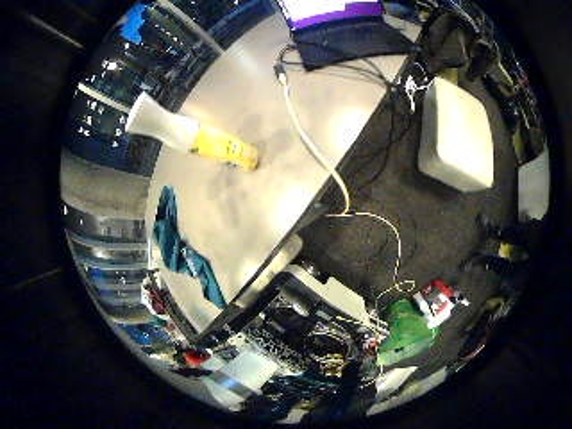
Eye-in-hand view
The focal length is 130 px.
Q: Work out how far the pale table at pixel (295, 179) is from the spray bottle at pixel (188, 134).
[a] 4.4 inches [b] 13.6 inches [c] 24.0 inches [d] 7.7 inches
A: d
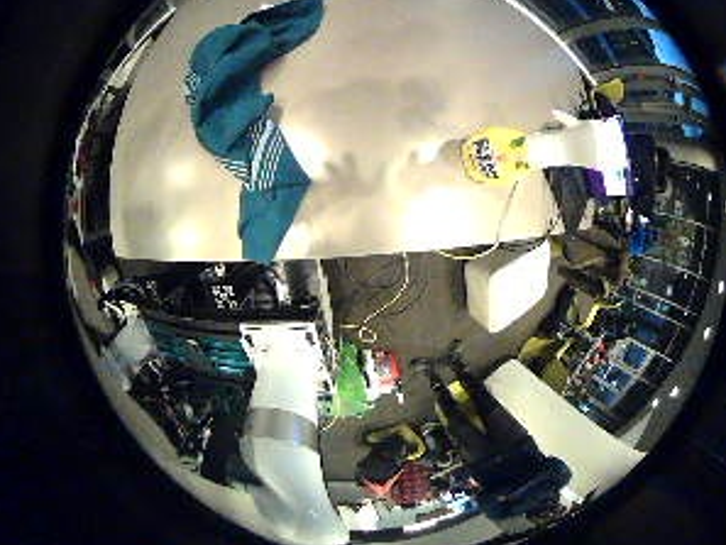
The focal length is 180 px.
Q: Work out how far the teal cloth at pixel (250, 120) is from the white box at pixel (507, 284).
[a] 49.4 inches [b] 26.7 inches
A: a
